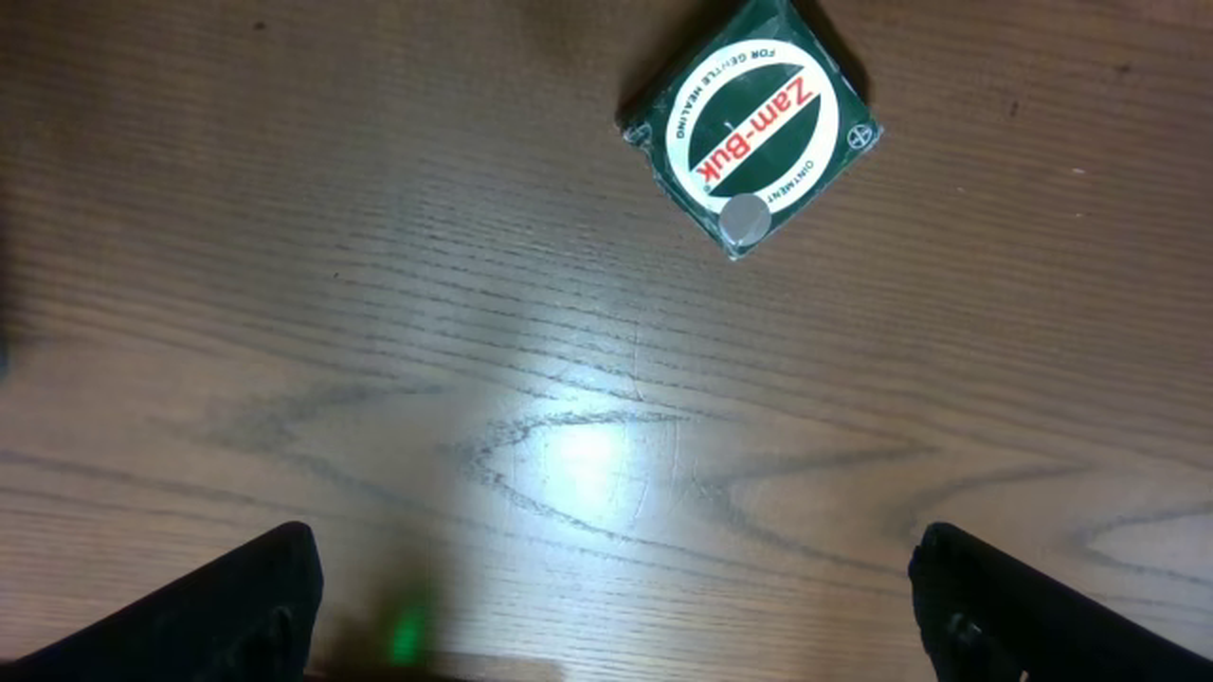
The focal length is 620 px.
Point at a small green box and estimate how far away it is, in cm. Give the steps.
Location: (751, 125)
Edges: (672, 196), (829, 56)
Size in pixels = √((829 - 672)² + (196 - 56)²) = 210 px
Real size ≈ 6.4 cm
Distance from the camera = focal length · real size / size in pixels = 620 · 6.4 / 210 = 18.9 cm
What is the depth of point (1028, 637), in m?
0.070
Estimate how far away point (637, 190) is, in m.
0.228
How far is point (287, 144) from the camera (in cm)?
21.7
